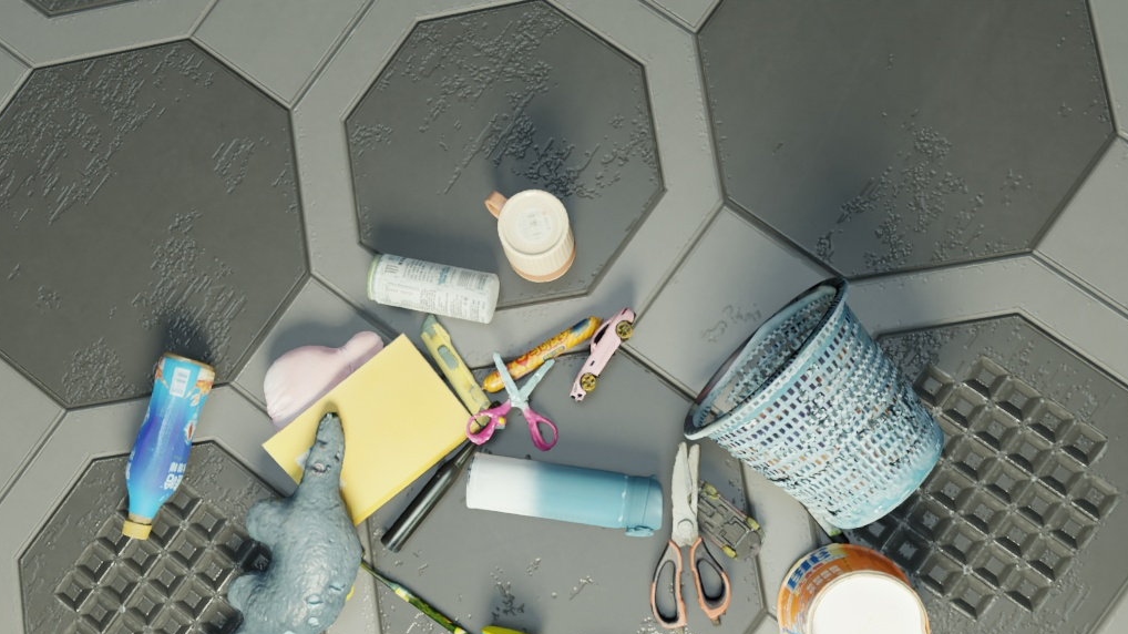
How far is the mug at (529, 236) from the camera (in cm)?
115.3
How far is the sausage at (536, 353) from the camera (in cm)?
118.0
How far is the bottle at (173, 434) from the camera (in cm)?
119.8
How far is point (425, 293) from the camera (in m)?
1.154
